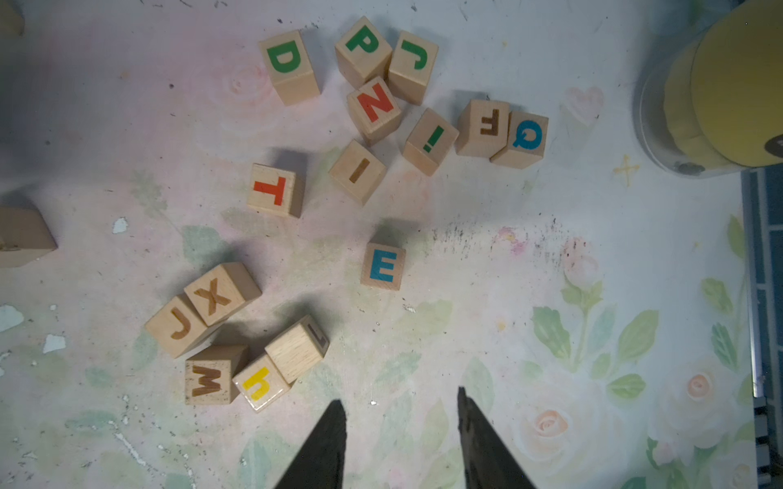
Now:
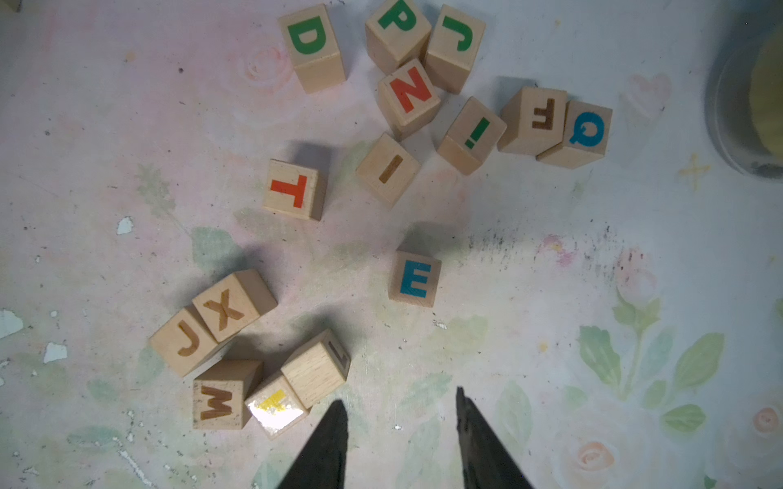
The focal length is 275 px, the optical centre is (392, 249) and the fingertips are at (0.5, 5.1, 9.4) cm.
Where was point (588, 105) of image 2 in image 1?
[527, 114]
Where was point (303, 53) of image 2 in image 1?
[280, 72]
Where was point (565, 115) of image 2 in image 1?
[508, 123]
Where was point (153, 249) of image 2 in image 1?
[147, 246]
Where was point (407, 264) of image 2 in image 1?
[375, 253]
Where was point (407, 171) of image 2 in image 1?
[374, 172]
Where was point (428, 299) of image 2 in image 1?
[395, 283]
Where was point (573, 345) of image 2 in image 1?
[528, 324]
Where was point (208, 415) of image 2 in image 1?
[199, 391]
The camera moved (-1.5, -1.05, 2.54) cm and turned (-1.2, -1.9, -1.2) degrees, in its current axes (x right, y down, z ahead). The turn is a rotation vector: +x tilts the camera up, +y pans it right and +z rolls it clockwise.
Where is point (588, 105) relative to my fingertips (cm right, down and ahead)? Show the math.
In image 1: (527, 114)
Lens distortion: small
Without the rotation = (527, 114) rotated by (1.2, 1.9, 1.2) degrees = (543, 107)
Parallax in x = 543 - 588 = -45 px
Pixels from centre = 543 - 392 = 151 px
Depth = (focal length * move right - pixels from centre * move ahead) / parallax = (275 * (-1.5) - 151 * 2.54) / (-45) = (-412.5 - 383.54) / (-45) = -796.04 / (-45) = 17.7 cm
Right of the camera ~ 12.6 cm
Down from the camera ~ -8.7 cm
From the fingertips = (right, down, depth) - fingertips = (12.6, -8.7, 17.7) - (0.5, 5.1, 9.4) = (12.1, -13.8, 8.3) cm
If I closed now, would that point be between the fingertips? no
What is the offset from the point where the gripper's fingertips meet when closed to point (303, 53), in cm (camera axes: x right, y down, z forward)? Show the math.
In image 1: (280, 72)
Lens distortion: small
Without the rotation = (280, 72) rotated by (1.2, 1.9, 1.2) degrees = (293, 64)
Parallax in y = 64 - 53 = 11 px
Pixels from centre = 64 - 249 = -185 px
Depth = (focal length * move down - pixels from centre * move ahead) / parallax = (275 * (-1.05) - (-185) * 2.54) / 11 = (-288.75 - (-469.9)) / 11 = 181.15 / 11 = 16.5 cm
Right of the camera ~ -5.4 cm
Down from the camera ~ -11.0 cm
From the fingertips = (right, down, depth) - fingertips = (-5.4, -11.0, 16.5) - (0.5, 5.1, 9.4) = (-5.9, -16.1, 7.1) cm
If I closed now, would that point be between the fingertips? no
